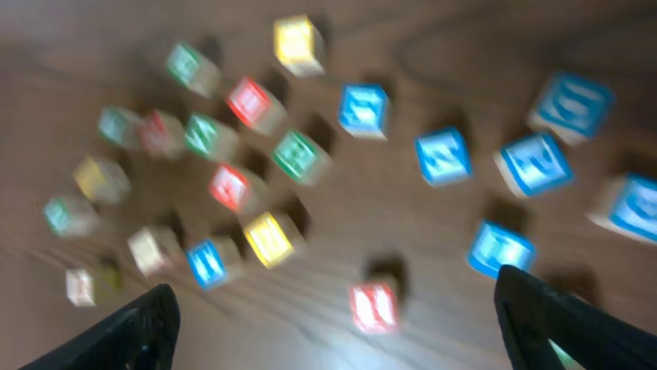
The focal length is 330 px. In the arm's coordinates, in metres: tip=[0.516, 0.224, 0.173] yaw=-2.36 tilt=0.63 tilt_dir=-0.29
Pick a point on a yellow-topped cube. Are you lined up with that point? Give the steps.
Yellow-topped cube: pixel (298, 39)
Going straight down, the gripper lands at: (400, 254)
Offset right in the picture ≈ -0.073 m
Offset up in the picture ≈ 0.170 m
Picture right, in the arm's axes = (cos(yaw), sin(yaw)) = (cos(-2.36), sin(-2.36)) = (-0.710, -0.704)
Picture up, in the arm's axes = (-sin(yaw), cos(yaw)) = (0.704, -0.710)
Move = offset right * picture right + offset up * picture up = -0.073 * (-0.710, -0.704) + 0.170 * (0.704, -0.710) = (0.172, -0.069) m
Target = tip + move = (0.516, 0.224) + (0.172, -0.069) = (0.688, 0.155) m
Distance to move = sqrt(0.172^2 + (-0.069)^2) = 0.185 m
Lined up (within 0.02 m)? 0.185 >= 0.02, so no
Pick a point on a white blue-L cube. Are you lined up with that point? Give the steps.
White blue-L cube: pixel (443, 158)
Going straight down, the gripper lands at: (400, 254)
Offset right in the picture ≈ 0.034 m
Offset up in the picture ≈ 0.068 m
Picture right, in the arm's axes = (cos(yaw), sin(yaw)) = (cos(-2.36), sin(-2.36)) = (-0.710, -0.704)
Picture up, in the arm's axes = (-sin(yaw), cos(yaw)) = (0.704, -0.710)
Move = offset right * picture right + offset up * picture up = 0.034 * (-0.710, -0.704) + 0.068 * (0.704, -0.710) = (0.024, -0.072) m
Target = tip + move = (0.516, 0.224) + (0.024, -0.072) = (0.540, 0.152) m
Distance to move = sqrt(0.024^2 + (-0.072)^2) = 0.076 m
Lined up (within 0.02 m)? 0.076 >= 0.02, so no
